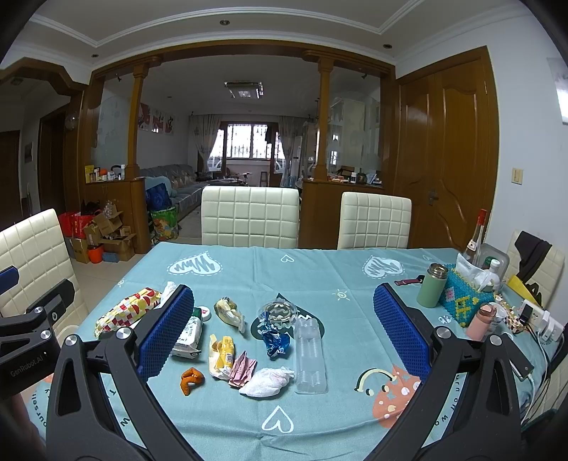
**Tell me how far into the scene the spot at pixel (133, 203) sits, measured from the camera. (Unit: metres)**
1.98 m.

**Measure how far the balled white plastic bag at pixel (265, 382) and the spot at pixel (135, 255) are from each other. (Unit: metres)**
2.50 m.

**How far apart are the spot at pixel (416, 189) and the spot at pixel (115, 168) in real space, point to point? (Unit: metres)**
3.41 m.

